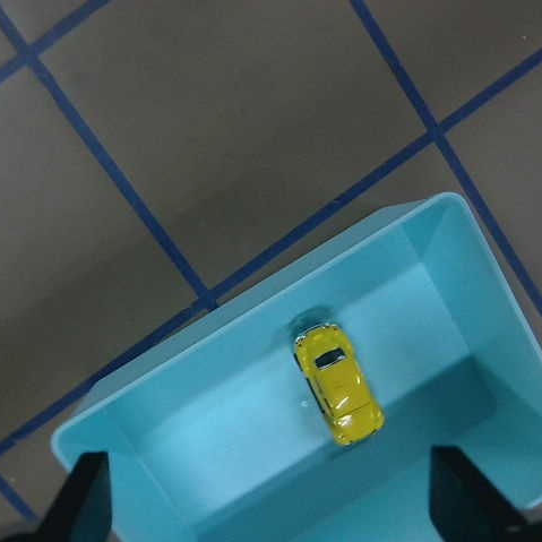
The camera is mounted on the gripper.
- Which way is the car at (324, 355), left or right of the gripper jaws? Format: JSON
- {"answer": "right"}
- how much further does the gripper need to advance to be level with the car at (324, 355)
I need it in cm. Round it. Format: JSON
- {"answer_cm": 26}
